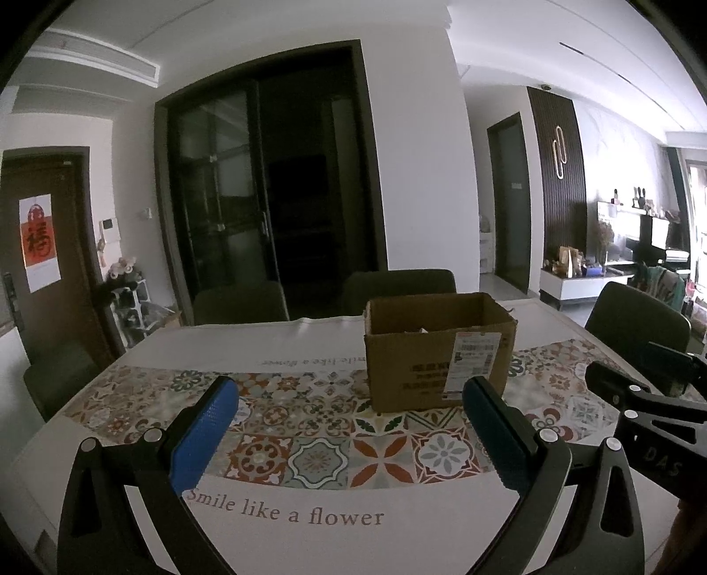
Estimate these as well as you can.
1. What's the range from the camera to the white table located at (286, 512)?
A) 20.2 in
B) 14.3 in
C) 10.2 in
C)
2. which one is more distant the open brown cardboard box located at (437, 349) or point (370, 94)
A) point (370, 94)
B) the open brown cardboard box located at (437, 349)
A)
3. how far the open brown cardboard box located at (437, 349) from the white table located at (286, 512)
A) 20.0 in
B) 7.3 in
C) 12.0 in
C)
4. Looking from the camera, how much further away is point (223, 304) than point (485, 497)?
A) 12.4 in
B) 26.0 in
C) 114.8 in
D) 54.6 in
B)
